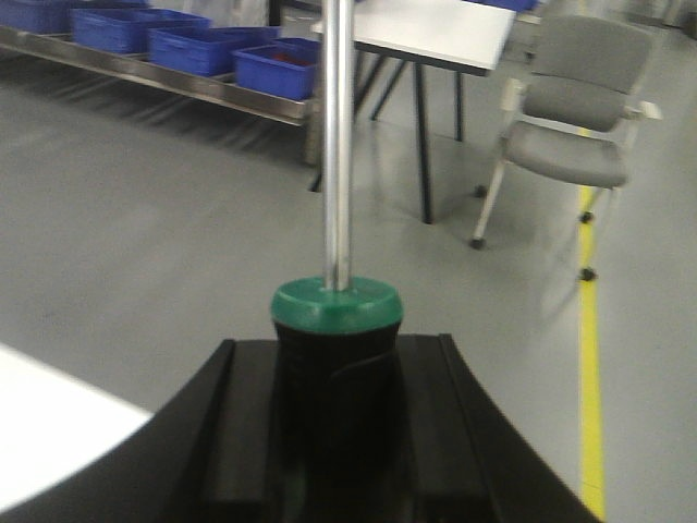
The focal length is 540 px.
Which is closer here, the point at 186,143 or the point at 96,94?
the point at 186,143

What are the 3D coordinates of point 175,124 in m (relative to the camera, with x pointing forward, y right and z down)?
(2.932, -0.873, -0.618)

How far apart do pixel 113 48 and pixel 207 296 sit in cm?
157.2

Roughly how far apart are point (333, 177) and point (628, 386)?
6.431 feet

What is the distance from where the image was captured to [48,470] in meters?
0.508

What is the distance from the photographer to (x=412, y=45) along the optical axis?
2.048 m

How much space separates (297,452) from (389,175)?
8.845 ft

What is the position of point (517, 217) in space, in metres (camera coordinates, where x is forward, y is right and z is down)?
(2.568, 0.861, -0.101)

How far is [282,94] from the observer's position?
2.448 m

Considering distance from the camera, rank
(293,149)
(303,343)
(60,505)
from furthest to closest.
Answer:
1. (293,149)
2. (303,343)
3. (60,505)

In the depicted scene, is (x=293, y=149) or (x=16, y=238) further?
(x=293, y=149)

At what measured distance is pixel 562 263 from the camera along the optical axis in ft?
7.507

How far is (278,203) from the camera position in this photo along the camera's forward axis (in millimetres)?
2405

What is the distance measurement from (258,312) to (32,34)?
6.542 feet

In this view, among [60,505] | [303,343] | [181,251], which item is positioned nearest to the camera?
[60,505]

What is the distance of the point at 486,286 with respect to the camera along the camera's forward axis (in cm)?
208.6

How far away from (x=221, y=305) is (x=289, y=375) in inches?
69.95

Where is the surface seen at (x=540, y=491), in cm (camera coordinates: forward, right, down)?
(6.8, 2.6, 3.2)

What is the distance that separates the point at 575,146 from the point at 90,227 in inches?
76.27

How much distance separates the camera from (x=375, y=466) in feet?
0.324

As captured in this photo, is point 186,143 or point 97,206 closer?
point 97,206

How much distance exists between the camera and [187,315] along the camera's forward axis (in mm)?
1760

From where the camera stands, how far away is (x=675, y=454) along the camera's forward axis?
5.081ft
